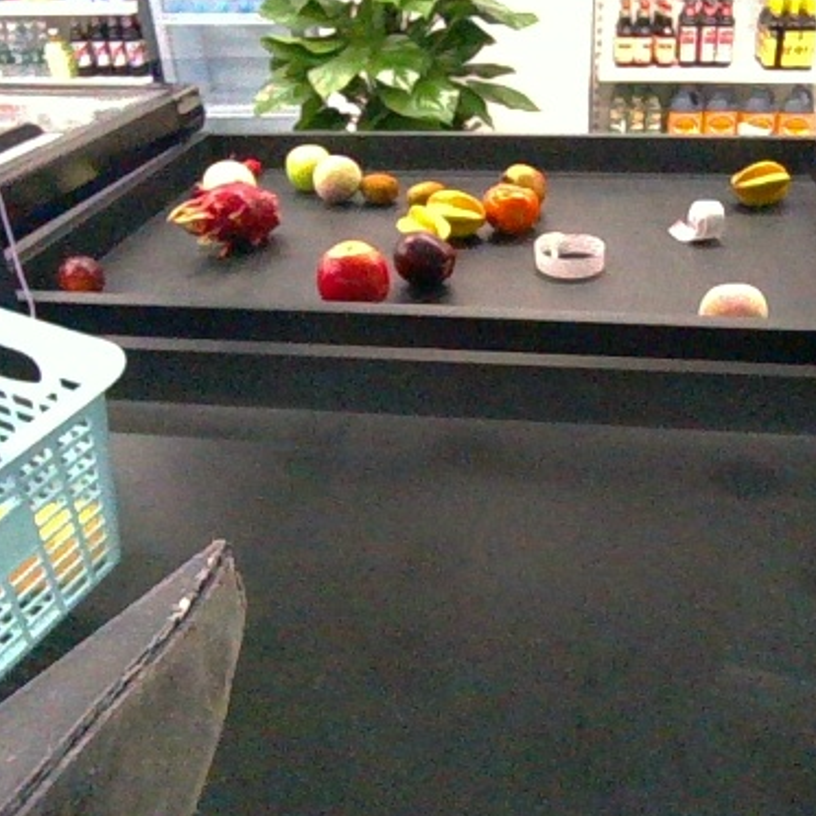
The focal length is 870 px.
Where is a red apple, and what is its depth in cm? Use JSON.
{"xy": [353, 274], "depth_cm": 106.9}
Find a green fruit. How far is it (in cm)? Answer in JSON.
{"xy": [302, 158], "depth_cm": 153.0}
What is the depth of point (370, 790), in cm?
55.4
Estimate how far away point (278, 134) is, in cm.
165.3
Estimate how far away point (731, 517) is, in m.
0.77
